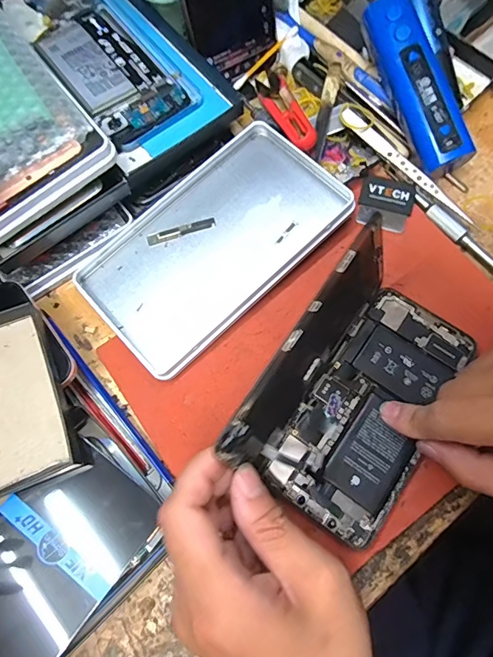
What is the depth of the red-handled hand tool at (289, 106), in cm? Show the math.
Edge pixels: (267, 72), (312, 149)
Physical size across the view ~ 7.0 cm
Size in the image = sqrt((312 - 267)**2 + (149 - 72)**2) = 89 px
Focal length ~ 430 px
Depth = focal length * physical size / size in the image = 430 * 7.0 / 89 = 33.8 cm
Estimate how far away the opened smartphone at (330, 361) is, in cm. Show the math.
Edge pixels: (381, 216), (221, 458)
Physical size across the view ~ 16.2 cm
Size in the image = sqrt((381 - 221)**2 + (458 - 216)**2) = 290 px
Depth = focal length * physical size / size in the image = 430 * 16.2 / 290 = 24.0 cm
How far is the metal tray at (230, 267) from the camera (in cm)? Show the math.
Edge pixels: (115, 333), (311, 159)
Physical size across the view ~ 18.5 cm
Size in the image = sqrt((311 - 115)**2 + (333 - 159)**2) = 262 px
Depth = focal length * physical size / size in the image = 430 * 18.5 / 262 = 30.4 cm
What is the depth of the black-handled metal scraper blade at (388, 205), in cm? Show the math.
Edge pixels: (358, 198), (412, 211)
Physical size across the view ~ 4.2 cm
Size in the image = sqrt((412 - 358)**2 + (211 - 198)**2) = 56 px
Depth = focal length * physical size / size in the image = 430 * 4.2 / 56 = 32.2 cm
